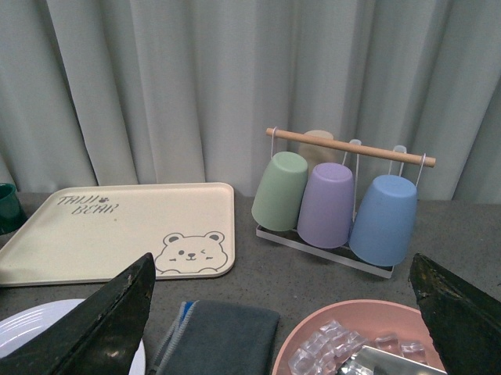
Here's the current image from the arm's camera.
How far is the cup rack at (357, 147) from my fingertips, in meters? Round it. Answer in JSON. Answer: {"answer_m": 0.40}
